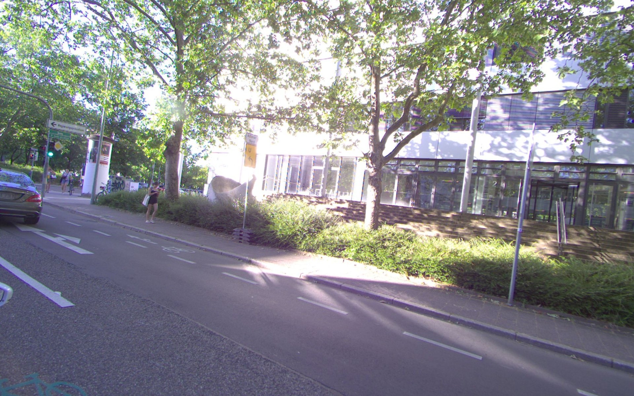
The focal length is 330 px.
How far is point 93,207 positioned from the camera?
16199 mm

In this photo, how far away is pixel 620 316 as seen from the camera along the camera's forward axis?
610 centimetres

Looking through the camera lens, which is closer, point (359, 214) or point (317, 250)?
point (317, 250)

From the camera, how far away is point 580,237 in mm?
12787

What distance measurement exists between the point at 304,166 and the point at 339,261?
22706 mm

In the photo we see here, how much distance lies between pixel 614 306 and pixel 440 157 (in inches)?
601

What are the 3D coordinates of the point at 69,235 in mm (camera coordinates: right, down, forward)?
(-6518, 728, 8547)

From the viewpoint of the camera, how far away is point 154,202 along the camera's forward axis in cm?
1302

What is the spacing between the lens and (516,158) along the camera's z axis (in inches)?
718

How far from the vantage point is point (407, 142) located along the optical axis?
9.73 metres

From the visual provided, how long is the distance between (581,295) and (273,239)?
792cm

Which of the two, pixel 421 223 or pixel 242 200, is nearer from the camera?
pixel 242 200

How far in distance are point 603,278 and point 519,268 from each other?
151 centimetres

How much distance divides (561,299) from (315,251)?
5.96 m

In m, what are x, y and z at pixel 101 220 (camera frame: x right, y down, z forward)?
(-8.44, 0.53, 12.69)

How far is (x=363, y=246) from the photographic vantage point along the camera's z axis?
352 inches

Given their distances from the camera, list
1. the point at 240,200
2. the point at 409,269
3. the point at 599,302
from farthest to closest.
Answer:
the point at 240,200 → the point at 409,269 → the point at 599,302

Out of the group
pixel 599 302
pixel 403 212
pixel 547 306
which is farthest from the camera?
pixel 403 212

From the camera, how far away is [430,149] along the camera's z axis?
20.8 meters

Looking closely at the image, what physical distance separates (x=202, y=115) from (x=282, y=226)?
9.50 meters

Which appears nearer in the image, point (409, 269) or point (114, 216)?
point (409, 269)

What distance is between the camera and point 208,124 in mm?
16922

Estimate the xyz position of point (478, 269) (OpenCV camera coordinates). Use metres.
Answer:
(3.70, 1.39, 7.53)
